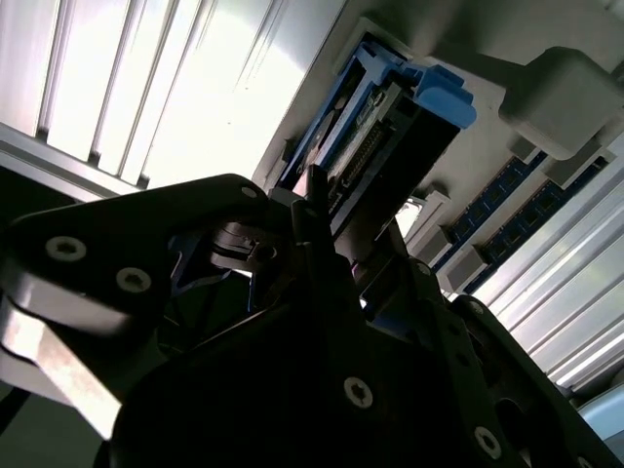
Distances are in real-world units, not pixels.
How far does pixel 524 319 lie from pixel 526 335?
22mm

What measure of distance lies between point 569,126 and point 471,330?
78 millimetres

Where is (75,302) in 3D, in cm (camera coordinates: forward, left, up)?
(6.5, 4.0, -1.2)

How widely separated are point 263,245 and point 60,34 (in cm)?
24.7

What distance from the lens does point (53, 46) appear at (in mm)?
259

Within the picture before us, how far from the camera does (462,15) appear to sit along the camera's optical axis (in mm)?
236

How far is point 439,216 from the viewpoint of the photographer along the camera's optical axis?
0.297 meters

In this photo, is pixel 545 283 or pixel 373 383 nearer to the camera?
pixel 373 383

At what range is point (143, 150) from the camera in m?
0.295

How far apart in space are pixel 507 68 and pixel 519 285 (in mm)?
257

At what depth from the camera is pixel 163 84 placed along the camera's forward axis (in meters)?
0.269

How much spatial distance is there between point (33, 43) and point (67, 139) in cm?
6.7

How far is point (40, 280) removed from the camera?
2.50 inches

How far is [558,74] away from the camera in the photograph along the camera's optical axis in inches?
4.85

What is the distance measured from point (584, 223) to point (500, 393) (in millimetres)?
279

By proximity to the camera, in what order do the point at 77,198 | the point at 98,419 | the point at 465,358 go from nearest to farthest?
1. the point at 98,419
2. the point at 465,358
3. the point at 77,198

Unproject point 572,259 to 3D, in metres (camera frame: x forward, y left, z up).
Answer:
(0.331, -0.227, -0.024)

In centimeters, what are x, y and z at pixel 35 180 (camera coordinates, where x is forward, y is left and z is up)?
(31.0, 22.4, 4.2)

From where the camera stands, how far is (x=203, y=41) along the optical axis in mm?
254

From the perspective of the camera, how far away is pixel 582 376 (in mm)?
399

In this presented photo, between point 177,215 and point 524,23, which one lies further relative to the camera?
point 524,23

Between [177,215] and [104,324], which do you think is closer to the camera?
[104,324]

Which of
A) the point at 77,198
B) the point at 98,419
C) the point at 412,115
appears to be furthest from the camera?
the point at 77,198
